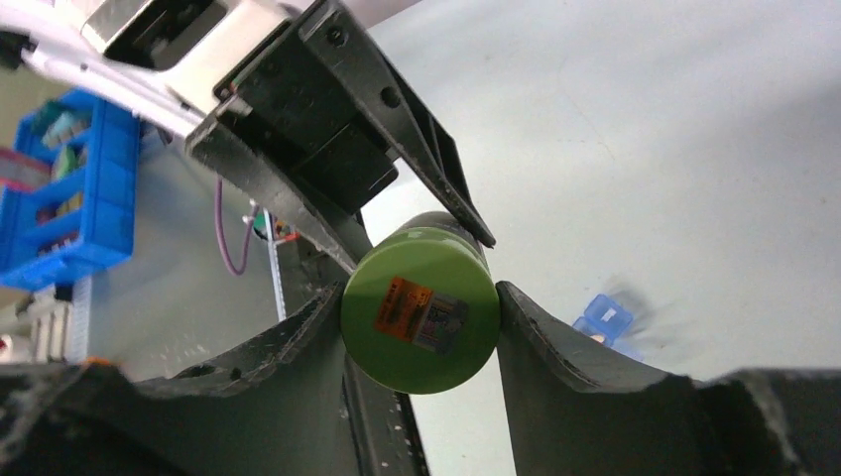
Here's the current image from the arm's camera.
how far from the green bottle @ (421, 297) are the gripper tips right now
1.0 inches.
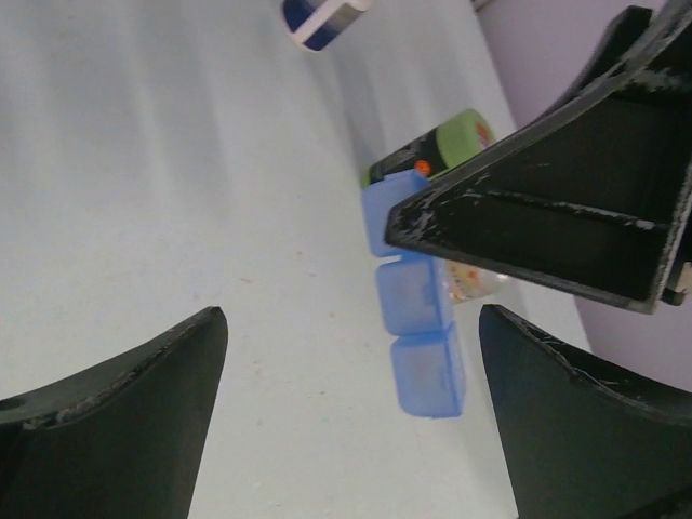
how far from the translucent blue plastic pill organiser @ (412, 281) are the gripper tips right now
1.0 inches.
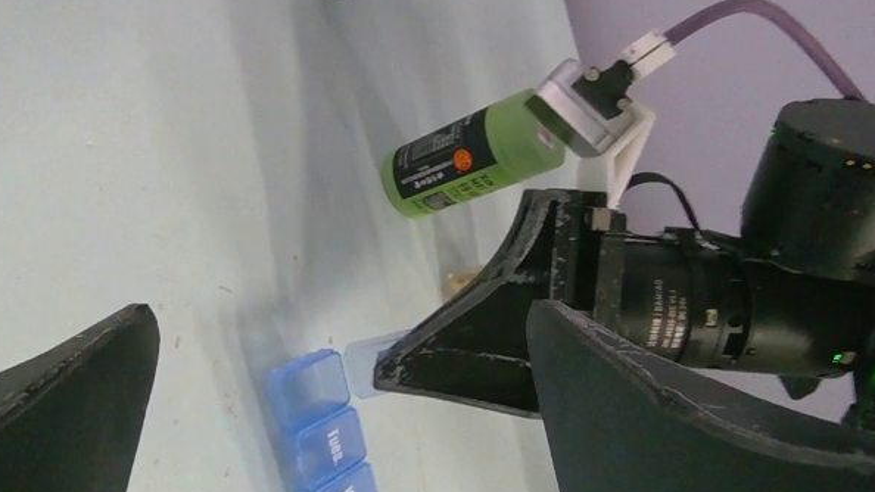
how far from the green bottle @ (485, 152) are the gripper tips right now
9.5 inches.
